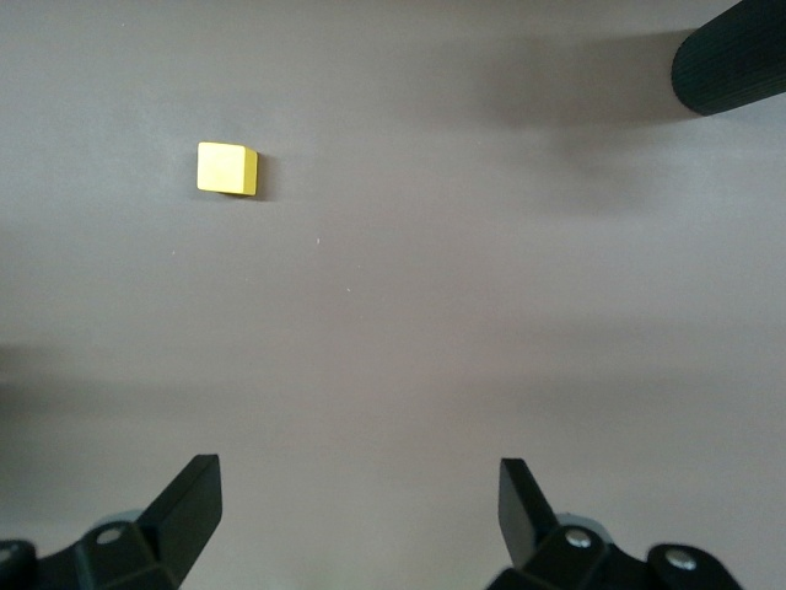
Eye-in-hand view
**Question:** Left/right offset of the yellow block @ (225, 165) with respect to the end effector? A rough figure will do.
**Answer:** left by 16 cm

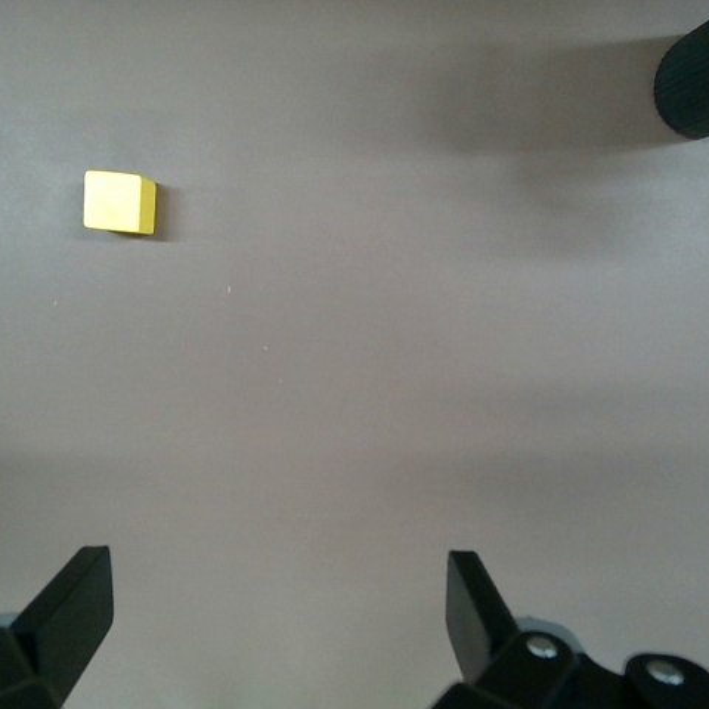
**Question:** Left/right offset of the yellow block @ (117, 198) with respect to the end effector? A rough figure will do.
**Answer:** left by 16 cm

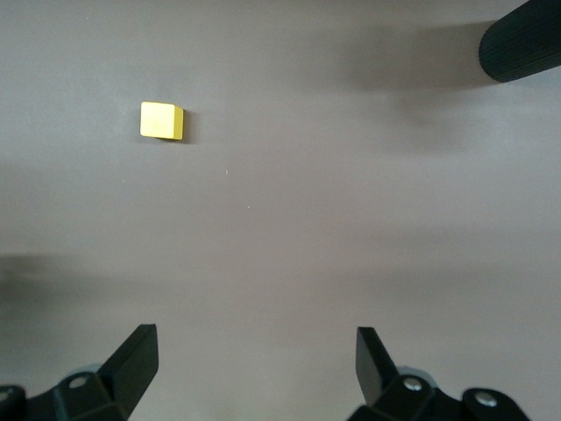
**Question:** Left/right offset of the yellow block @ (160, 118) with respect to the end effector? A rough figure will do.
**Answer:** left by 16 cm

